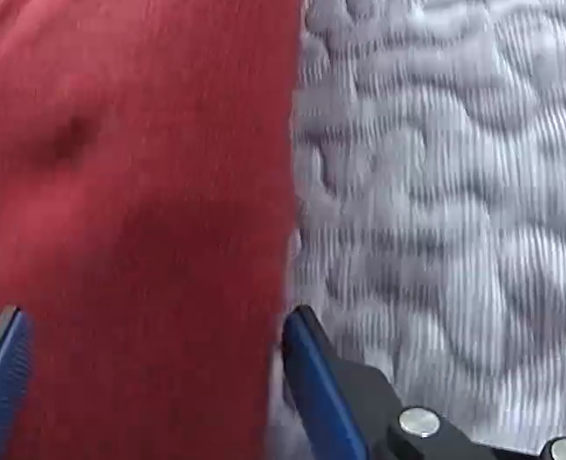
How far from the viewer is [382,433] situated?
0.085 meters

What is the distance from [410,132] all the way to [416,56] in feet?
0.094

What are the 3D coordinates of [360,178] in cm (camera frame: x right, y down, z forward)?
(2.4, -1.5, 16.4)

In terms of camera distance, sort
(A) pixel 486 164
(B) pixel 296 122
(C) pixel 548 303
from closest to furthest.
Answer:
(C) pixel 548 303, (A) pixel 486 164, (B) pixel 296 122

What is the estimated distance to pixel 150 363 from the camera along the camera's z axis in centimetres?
12.4

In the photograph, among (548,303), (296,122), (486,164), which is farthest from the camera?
(296,122)

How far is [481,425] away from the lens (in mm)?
123

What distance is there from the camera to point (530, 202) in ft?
0.449

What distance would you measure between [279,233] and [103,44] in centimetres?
7.7

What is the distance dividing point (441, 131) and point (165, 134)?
8.2cm

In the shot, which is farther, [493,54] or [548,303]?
[493,54]

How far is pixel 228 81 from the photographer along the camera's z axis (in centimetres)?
13.8

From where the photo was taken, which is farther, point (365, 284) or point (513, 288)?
point (365, 284)

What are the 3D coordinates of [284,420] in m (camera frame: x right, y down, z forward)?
(0.002, 0.053, 0.146)

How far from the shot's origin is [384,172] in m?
0.161

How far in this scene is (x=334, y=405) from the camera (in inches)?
3.61

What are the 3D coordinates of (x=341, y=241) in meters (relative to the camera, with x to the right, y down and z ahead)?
(0.018, 0.004, 0.165)

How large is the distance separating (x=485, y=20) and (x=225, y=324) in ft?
0.413

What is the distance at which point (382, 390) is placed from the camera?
0.315 ft

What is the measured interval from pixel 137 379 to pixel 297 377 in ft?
0.131

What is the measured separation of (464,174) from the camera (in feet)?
0.489

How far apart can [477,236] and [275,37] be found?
0.261 ft

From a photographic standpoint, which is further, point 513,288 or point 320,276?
point 320,276
